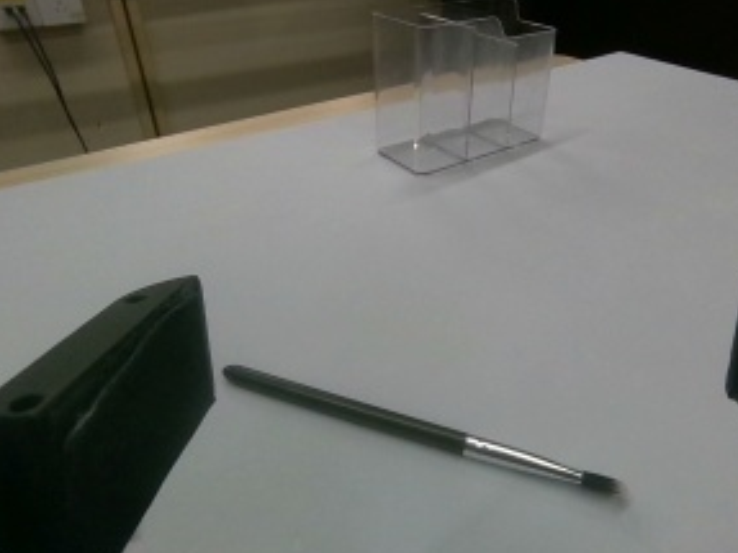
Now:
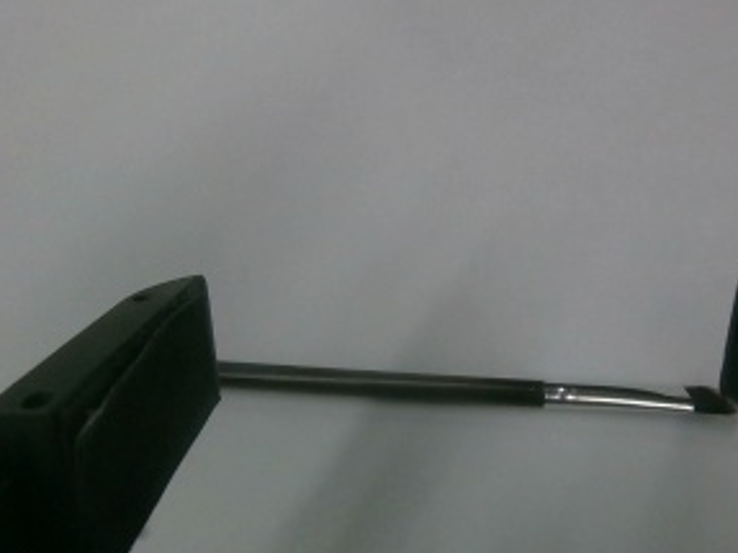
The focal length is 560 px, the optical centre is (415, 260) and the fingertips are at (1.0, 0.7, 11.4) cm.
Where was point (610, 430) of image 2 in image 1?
[511, 481]
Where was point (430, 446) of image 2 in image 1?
[383, 472]
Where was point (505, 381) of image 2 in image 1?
[439, 427]
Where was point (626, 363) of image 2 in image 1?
[537, 439]
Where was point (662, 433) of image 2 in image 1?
[555, 497]
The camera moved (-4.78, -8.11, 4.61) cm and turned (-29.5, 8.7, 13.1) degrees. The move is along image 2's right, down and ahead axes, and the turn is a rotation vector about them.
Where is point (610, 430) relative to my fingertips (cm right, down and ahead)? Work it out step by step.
Same point in image 1: (511, 481)
Lens distortion: small
With the camera's turn undone = (511, 481) rotated by (29.5, -8.7, -13.1) degrees = (433, 167)
Shift in y = 167 - 430 = -263 px
Pixels from centre = 167 - 260 = -93 px
Depth = (focal length · move down - pixels from centre · move ahead) / shift = (560 · (-8.11) - (-93) · 4.61) / (-263) = (-4541.6 - (-428.73)) / (-263) = -4112.87 / (-263) = 15.6 cm
Right of the camera = (x - centre x) · depth / focal length = (610 - 415) · 15.6 / 560 = 5.4 cm
Down from the camera = (y - centre y) · depth / focal length = (430 - 260) · 15.6 / 560 = 4.7 cm
From the fingertips = (right, down, depth) - fingertips = (5.4, 4.7, 15.6) - (1.0, 0.7, 11.4) = (4.4, 4.0, 4.2) cm
If I closed now, would that point be between the fingertips? no
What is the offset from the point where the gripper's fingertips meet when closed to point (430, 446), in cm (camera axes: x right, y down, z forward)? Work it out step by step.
Same point in image 1: (383, 472)
Lens distortion: small
With the camera's turn undone = (383, 472) rotated by (29.5, -8.7, -13.1) degrees = (314, 188)
Shift in y = 188 - 446 = -258 px
Pixels from centre = 188 - 260 = -72 px
Depth = (focal length · move down - pixels from centre · move ahead) / shift = (560 · (-8.11) - (-72) · 4.61) / (-258) = (-4541.6 - (-331.92)) / (-258) = -4209.68 / (-258) = 16.3 cm
Right of the camera = (x - centre x) · depth / focal length = (430 - 415) · 16.3 / 560 = 0.4 cm
Down from the camera = (y - centre y) · depth / focal length = (446 - 260) · 16.3 / 560 = 5.4 cm
From the fingertips = (right, down, depth) - fingertips = (0.4, 5.4, 16.3) - (1.0, 0.7, 11.4) = (-0.6, 4.7, 4.9) cm
If I closed now, would that point be between the fingertips? no
